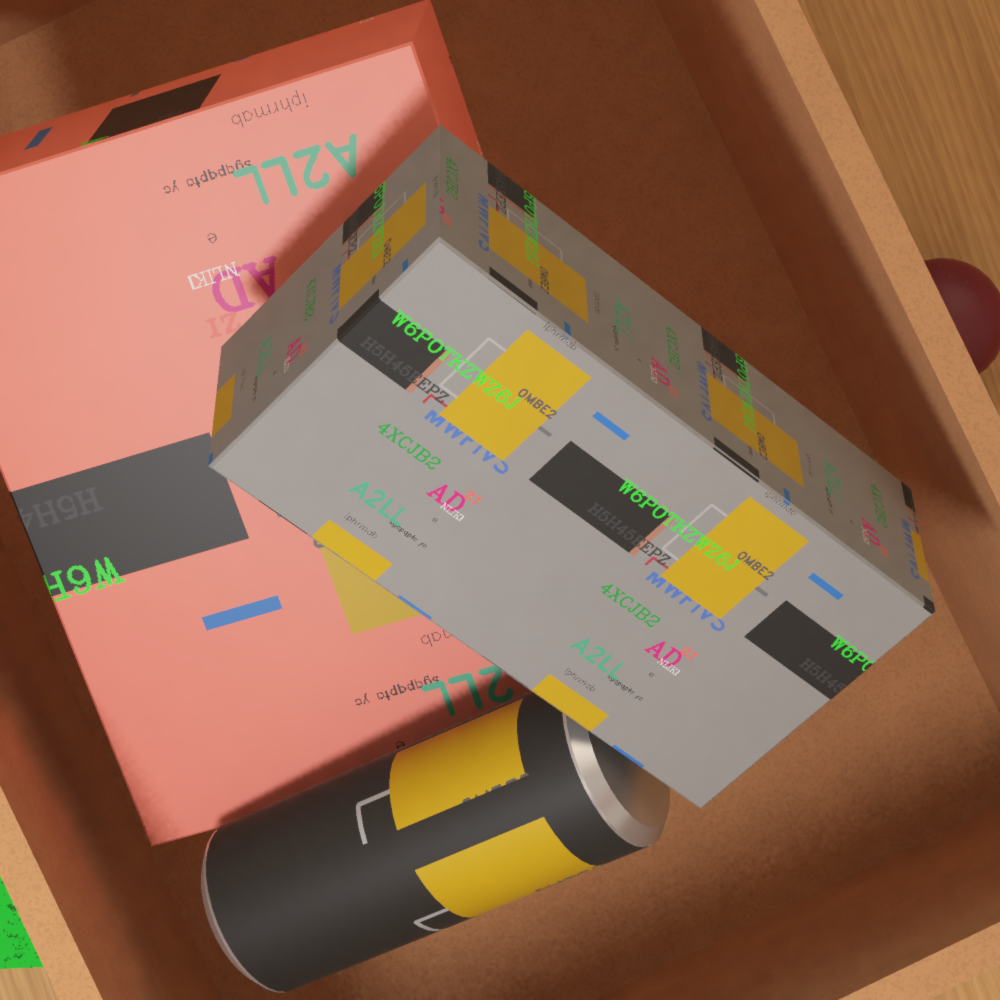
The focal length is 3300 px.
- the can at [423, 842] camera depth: 92.8 cm
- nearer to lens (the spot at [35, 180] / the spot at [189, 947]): The spot at [35, 180]
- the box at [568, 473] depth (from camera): 85.7 cm
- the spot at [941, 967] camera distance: 89.9 cm
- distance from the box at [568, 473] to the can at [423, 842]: 13.1 cm
